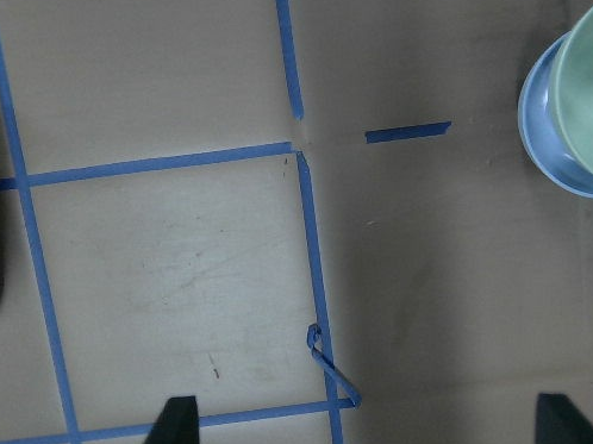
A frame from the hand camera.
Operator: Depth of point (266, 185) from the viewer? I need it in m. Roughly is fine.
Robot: I'd say 0.48 meters.
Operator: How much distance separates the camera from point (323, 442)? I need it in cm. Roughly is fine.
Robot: Roughly 52 centimeters from the viewpoint.
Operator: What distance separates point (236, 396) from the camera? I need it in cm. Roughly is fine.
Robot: 51 centimeters.
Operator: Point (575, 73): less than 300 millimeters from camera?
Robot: No
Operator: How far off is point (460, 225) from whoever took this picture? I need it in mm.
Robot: The camera is 478 millimeters from point (460, 225).
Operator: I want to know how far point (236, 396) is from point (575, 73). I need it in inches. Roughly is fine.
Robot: Close to 16 inches.
